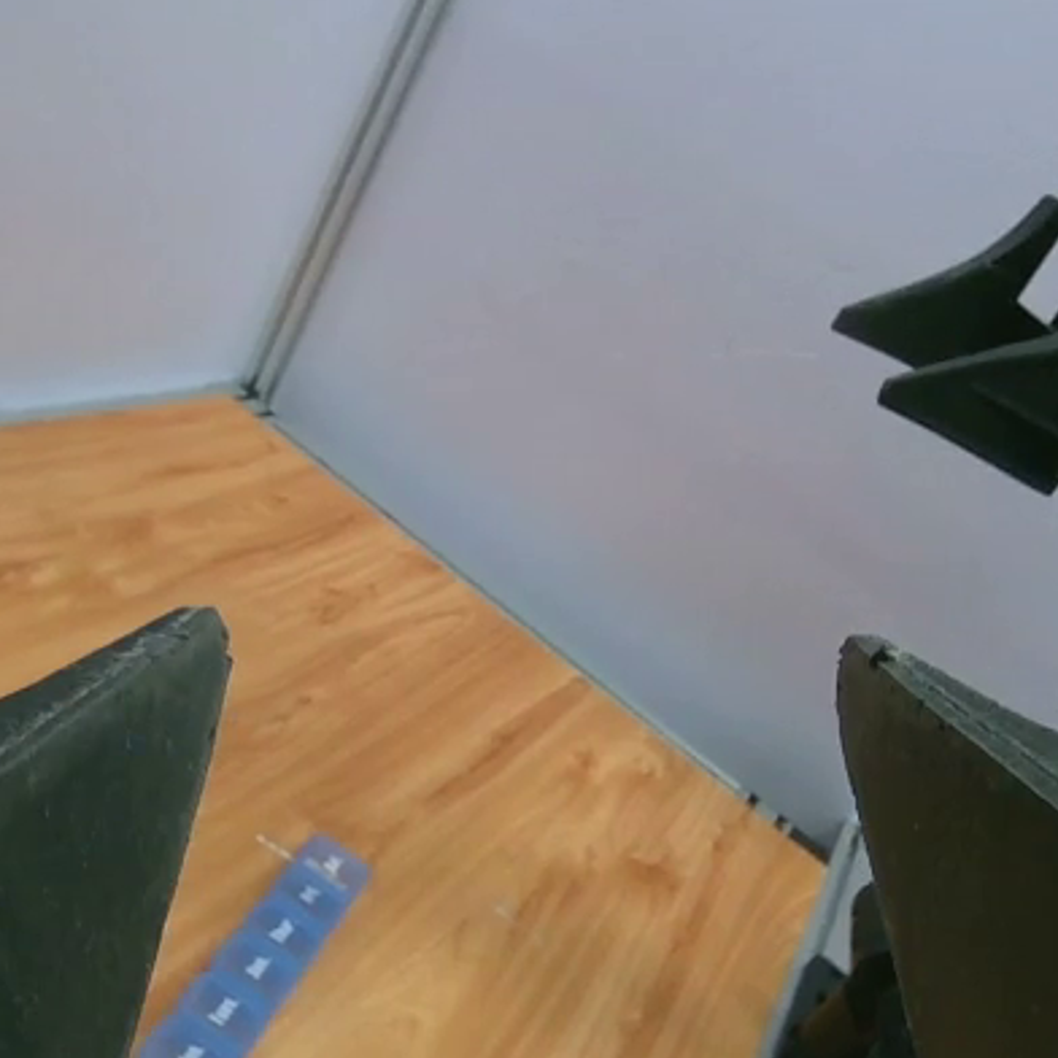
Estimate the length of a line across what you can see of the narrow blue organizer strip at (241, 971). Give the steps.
Actual span ≈ 4.2 cm
Opposite edges: (213, 953), (285, 1001)
Span in pixels = √((285 - 213)² + (1001 - 953)²) = 87 px
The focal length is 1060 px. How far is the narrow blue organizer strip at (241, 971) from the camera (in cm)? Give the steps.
Depth = focal length · actual span / span in pixels = 1060 · 4.2 / 87 = 51.2 cm
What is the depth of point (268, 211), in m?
0.988
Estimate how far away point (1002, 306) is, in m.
0.510
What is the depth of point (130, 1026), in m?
0.118
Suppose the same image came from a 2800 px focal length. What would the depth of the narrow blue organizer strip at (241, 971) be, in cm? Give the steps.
Depth = focal length · actual span / span in pixels = 2800 · 4.2 / 87 = 135.2 cm
